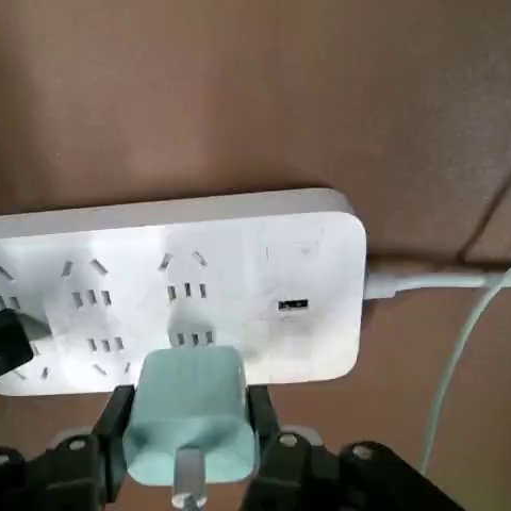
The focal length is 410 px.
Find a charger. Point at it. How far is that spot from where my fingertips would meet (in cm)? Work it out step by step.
Where the fingertips would meet: at (194, 401), depth ≈ 15.6 cm
Charger: at (191, 373), depth ≈ 14.4 cm
Ahead = object depth − fingertip depth = 14.4 − 15.6 = -1.2 cm
Right of the fingertips ≈ -0.1 cm
Down from the fingertips ≈ -1.4 cm
Total distance = √(ahead² + right² + down²) = √((-1.2)² + (-0.1)² + (-1.4)²) = 1.8 cm
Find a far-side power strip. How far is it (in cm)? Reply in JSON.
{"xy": [309, 345], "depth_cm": 18.5}
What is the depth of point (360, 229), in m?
0.158
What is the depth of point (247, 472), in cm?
13.2
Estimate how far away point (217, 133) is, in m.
0.169
